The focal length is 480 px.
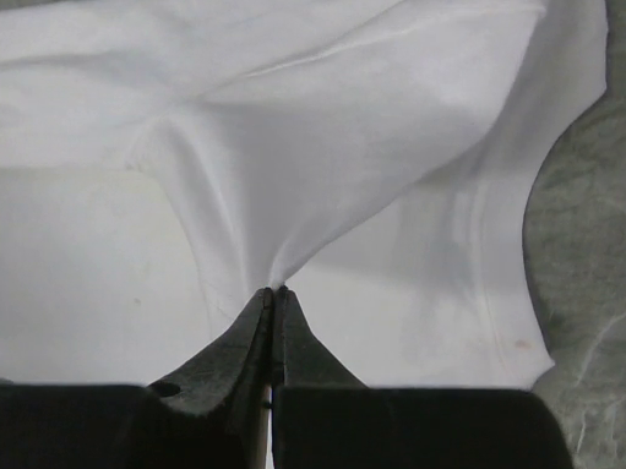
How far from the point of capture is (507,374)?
0.29 meters

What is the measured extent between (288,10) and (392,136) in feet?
0.31

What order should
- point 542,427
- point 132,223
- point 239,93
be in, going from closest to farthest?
point 542,427 → point 239,93 → point 132,223

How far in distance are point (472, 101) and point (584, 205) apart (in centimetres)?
7.9

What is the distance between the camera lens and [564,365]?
0.28 m

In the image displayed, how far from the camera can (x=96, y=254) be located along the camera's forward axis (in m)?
0.38

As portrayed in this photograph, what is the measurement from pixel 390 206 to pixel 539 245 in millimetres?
84

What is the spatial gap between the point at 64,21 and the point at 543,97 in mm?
313

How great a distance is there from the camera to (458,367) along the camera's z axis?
29.6 cm

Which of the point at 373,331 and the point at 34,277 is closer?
the point at 373,331

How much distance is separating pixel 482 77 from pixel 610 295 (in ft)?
0.44

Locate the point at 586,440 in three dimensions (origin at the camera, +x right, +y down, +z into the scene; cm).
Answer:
(15.7, 11.9, 28.0)

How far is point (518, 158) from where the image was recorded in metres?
0.26

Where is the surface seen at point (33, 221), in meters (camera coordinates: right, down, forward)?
(-0.239, -0.012, 0.400)

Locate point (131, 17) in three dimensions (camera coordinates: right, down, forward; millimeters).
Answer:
(-119, -142, 311)

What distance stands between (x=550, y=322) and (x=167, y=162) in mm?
251

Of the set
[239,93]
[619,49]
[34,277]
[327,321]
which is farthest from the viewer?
[34,277]

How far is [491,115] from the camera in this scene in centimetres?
24.9

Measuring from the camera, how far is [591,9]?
0.765 ft

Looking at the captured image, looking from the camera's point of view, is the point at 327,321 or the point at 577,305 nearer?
the point at 577,305

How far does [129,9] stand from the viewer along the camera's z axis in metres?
0.31

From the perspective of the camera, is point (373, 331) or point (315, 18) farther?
point (373, 331)

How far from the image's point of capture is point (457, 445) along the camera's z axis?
0.03 m
